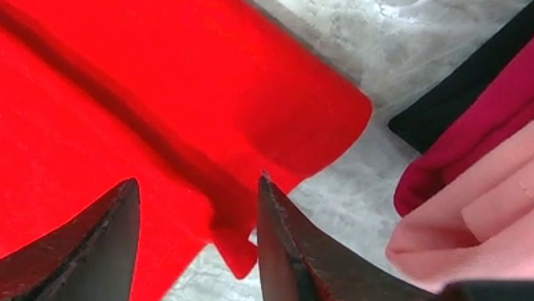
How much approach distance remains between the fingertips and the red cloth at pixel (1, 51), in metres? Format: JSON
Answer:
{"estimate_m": 0.061}
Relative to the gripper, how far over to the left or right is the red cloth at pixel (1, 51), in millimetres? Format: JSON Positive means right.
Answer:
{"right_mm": -73}
